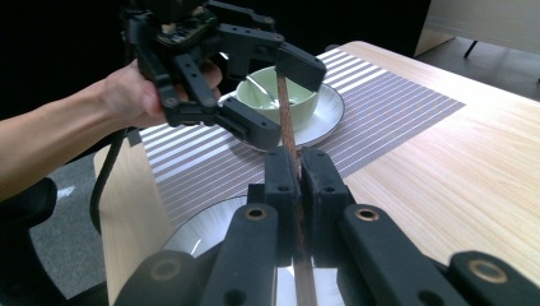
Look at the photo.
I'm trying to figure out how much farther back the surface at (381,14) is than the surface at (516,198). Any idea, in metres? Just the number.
1.118
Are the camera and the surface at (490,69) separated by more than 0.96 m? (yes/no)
yes
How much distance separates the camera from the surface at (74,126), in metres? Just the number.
0.268
